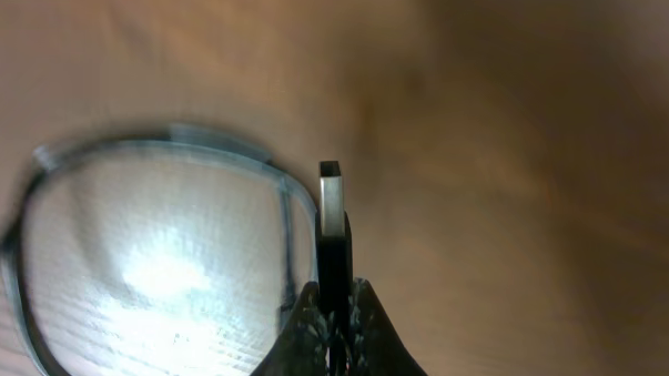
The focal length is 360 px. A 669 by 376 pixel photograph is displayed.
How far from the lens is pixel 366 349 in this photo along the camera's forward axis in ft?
0.21

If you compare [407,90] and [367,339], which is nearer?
[367,339]

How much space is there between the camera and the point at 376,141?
0.637 ft

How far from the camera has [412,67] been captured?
0.19m

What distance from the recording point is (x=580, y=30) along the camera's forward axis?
203mm

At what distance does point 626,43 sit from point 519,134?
81mm

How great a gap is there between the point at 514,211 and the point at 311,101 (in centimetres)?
13.1

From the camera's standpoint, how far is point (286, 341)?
2.64 inches

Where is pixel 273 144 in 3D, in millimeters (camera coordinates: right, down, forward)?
(-32, -23, 188)

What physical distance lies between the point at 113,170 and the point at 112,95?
37mm

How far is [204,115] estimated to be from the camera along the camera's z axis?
0.18 metres

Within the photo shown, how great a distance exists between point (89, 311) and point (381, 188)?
0.548 feet

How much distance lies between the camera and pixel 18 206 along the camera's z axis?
0.577ft

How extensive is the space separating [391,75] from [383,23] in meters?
0.03

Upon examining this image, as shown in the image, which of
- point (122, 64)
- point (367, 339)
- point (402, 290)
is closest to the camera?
point (367, 339)

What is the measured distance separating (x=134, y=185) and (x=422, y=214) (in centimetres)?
15.3

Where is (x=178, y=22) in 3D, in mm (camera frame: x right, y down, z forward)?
(-78, -82, 177)

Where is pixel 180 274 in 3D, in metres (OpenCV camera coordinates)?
(-0.081, 0.046, 0.188)

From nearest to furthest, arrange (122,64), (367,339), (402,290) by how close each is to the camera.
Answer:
(367,339) < (122,64) < (402,290)

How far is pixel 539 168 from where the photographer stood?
8.13 inches

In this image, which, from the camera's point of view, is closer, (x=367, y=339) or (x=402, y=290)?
(x=367, y=339)

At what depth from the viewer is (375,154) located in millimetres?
195

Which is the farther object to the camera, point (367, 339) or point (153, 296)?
point (153, 296)
